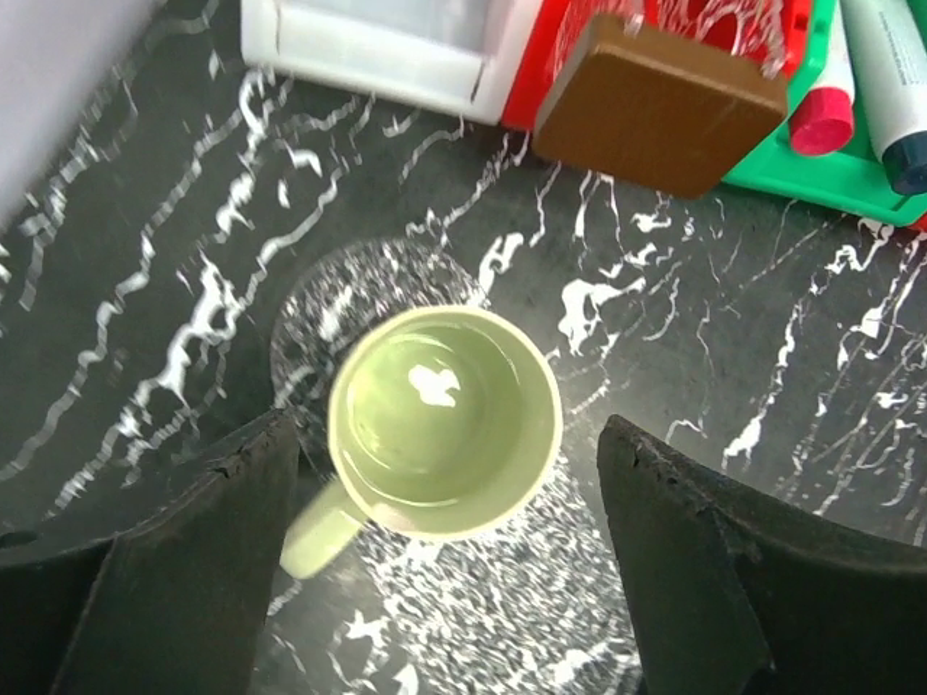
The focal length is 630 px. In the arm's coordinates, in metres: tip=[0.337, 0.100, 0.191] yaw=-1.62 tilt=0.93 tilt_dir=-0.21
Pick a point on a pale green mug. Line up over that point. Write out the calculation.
Pale green mug: at (443, 420)
Where the gripper would land: (390, 406)
Error right in the picture ≈ 0.023 m
Error up in the picture ≈ -0.006 m
Picture right, in the arm's axes = (cos(yaw), sin(yaw)) = (cos(-1.62), sin(-1.62)) = (-0.049, -0.999)
Picture up, in the arm's axes = (-sin(yaw), cos(yaw)) = (0.999, -0.049)
Move = error right · picture right + error up · picture up = 0.023 · (-0.049, -0.999) + (-0.006) · (0.999, -0.049) = (-0.007, -0.023) m
New position = tip + move = (0.337, 0.100) + (-0.007, -0.023) = (0.330, 0.077) m
Length of the move = √((-0.007)² + (-0.023)²) = 0.024 m
Already lined up (within 0.02 m)? 0.024 ≥ 0.02, so no
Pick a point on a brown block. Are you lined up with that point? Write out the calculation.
Brown block: at (658, 106)
Where the gripper would land: (390, 406)
Error right in the picture ≈ 0.088 m
Error up in the picture ≈ 0.109 m
Picture right, in the arm's axes = (cos(yaw), sin(yaw)) = (cos(-1.62), sin(-1.62)) = (-0.049, -0.999)
Picture up, in the arm's axes = (-sin(yaw), cos(yaw)) = (0.999, -0.049)
Move = error right · picture right + error up · picture up = 0.088 · (-0.049, -0.999) + 0.109 · (0.999, -0.049) = (0.105, -0.093) m
New position = tip + move = (0.337, 0.100) + (0.105, -0.093) = (0.442, 0.007) m
Length of the move = √(0.105² + (-0.093)²) = 0.140 m
Lined up (within 0.02 m)? 0.140 ≥ 0.02, so no
